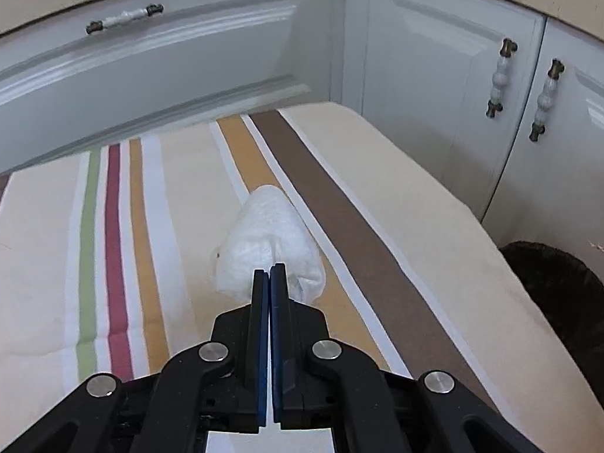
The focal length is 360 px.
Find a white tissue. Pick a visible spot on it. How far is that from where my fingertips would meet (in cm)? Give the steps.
Where the fingertips would meet: at (267, 284), depth ~ 13.1 cm
White tissue: at (267, 234), depth ~ 13.9 cm
Forward = object depth - fingertip depth = 13.9 - 13.1 = 0.8 cm
Right of the fingertips ~ 0.0 cm
Down from the fingertips ~ -1.8 cm
Distance = sqrt(forward**2 + right**2 + down**2) = sqrt(0.8**2 + 0.0**2 + (-1.8)**2) = 2.0 cm
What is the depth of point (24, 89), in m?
0.45
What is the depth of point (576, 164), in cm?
34.6
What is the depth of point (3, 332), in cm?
17.1
